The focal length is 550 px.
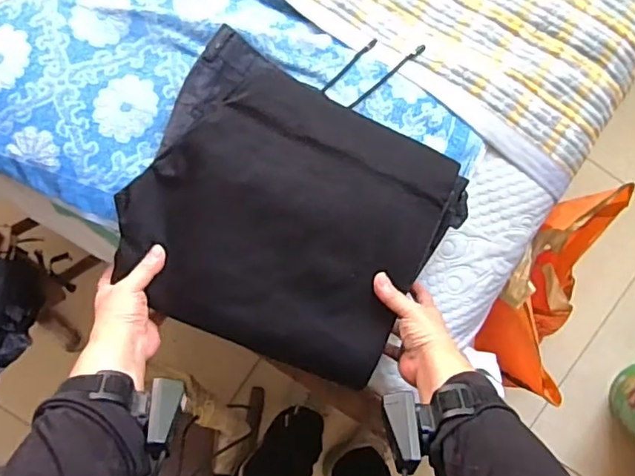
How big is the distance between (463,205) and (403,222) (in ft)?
0.341

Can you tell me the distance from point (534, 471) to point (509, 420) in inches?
2.42

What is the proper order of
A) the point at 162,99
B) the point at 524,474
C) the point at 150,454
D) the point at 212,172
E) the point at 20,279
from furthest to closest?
the point at 20,279
the point at 162,99
the point at 212,172
the point at 150,454
the point at 524,474

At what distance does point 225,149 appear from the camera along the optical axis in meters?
0.612

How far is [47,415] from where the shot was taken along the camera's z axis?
1.528 ft

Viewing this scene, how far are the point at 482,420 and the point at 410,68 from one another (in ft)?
1.529

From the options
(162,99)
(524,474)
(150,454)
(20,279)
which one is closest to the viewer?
(524,474)

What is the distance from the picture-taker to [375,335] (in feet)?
2.018

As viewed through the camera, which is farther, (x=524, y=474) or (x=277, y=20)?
(x=277, y=20)

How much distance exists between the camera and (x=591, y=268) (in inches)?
47.73

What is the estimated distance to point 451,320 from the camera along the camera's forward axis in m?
0.737

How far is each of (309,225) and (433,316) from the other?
17.1 centimetres

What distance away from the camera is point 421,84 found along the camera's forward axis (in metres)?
0.721

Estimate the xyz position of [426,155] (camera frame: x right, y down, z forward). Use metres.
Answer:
(0.128, -0.094, 0.622)

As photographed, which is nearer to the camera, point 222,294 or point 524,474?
point 524,474

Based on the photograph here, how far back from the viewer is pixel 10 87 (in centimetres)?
66.0

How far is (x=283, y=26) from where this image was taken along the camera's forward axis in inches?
28.73

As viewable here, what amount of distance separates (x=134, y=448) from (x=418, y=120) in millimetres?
497

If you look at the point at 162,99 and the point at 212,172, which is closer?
the point at 212,172

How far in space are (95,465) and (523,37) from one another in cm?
70.6

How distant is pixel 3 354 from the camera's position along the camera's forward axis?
2.928 ft

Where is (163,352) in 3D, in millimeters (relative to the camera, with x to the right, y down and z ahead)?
(-331, 252, 1210)

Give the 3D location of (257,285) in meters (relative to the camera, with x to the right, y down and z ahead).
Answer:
(-0.065, 0.054, 0.617)
